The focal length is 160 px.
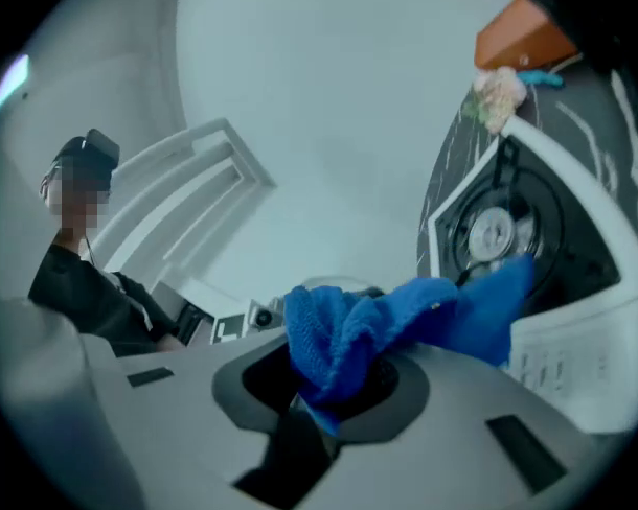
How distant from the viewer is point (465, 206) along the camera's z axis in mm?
184

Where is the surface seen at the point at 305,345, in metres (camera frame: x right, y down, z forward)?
(-0.007, 0.044, 0.072)

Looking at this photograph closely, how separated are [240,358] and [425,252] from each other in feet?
1.601

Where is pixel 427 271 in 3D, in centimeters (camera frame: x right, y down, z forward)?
(28.7, 4.5, 36.8)

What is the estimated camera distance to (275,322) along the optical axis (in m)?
0.154

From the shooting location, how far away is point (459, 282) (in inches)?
6.60

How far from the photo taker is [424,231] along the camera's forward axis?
0.443 meters

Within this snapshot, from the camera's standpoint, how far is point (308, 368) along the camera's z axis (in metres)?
0.069

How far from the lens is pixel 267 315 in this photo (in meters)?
0.153

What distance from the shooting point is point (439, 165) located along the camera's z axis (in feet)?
1.359

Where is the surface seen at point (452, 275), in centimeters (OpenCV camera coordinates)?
(19.7, 3.2, 19.1)

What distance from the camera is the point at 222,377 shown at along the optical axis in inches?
1.86

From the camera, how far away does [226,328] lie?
0.516 feet
